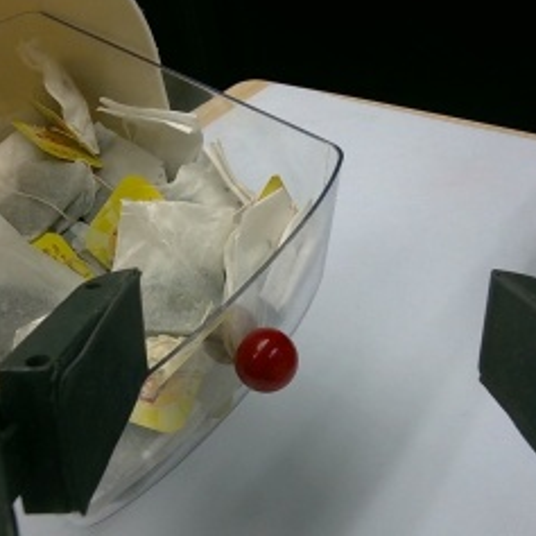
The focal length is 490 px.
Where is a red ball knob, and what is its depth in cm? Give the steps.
Position in the image: (268, 358)
Edge pixels: (266, 329), (266, 392)
Apparent span = 392 − 329 = 63 px
Actual span ≈ 1.7 cm
Distance from the camera = focal length × actual span / apparent span = 490 × 1.7 / 63 = 13.2 cm
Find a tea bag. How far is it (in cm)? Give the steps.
Position in the image: (175, 234)
Edge pixels: (114, 258), (223, 275)
Apparent span = √((223 − 114)² + (275 − 258)²) = 110 px
Actual span ≈ 3.6 cm
Distance from the camera = focal length × actual span / apparent span = 490 × 3.6 / 110 = 16.0 cm
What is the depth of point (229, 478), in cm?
23.0
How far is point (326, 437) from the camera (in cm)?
23.9
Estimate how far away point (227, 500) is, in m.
0.22
